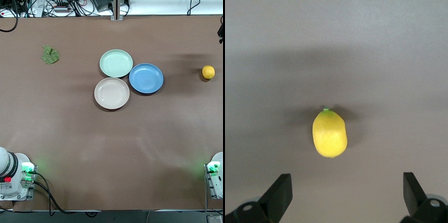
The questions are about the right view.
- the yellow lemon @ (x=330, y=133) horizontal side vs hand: Left.
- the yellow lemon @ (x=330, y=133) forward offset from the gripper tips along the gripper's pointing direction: 15 centimetres.
